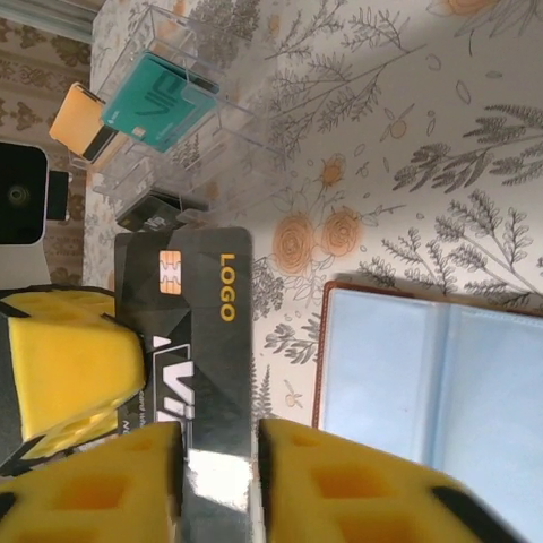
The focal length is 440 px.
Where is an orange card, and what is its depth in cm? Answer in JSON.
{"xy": [77, 122], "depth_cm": 37.9}
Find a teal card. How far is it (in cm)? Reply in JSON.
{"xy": [162, 102], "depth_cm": 30.3}
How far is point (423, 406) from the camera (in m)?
0.203
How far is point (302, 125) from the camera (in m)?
0.293
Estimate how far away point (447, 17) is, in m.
0.209
